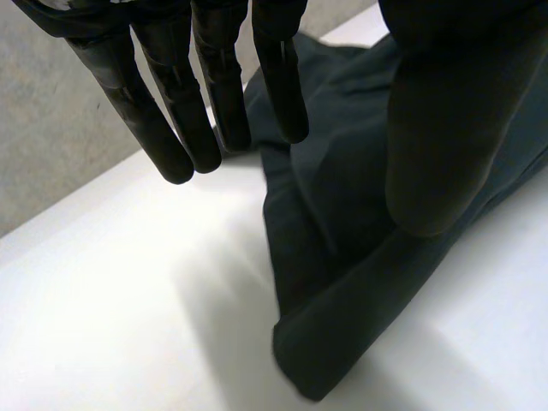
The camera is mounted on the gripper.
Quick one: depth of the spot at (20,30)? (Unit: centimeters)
49.2 cm.
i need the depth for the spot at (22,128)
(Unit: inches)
21.4 in.
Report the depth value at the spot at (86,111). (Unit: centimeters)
58.1 cm.
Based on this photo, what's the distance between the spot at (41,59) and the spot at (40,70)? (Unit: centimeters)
1.7 cm.
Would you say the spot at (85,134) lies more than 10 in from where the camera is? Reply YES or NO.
YES.
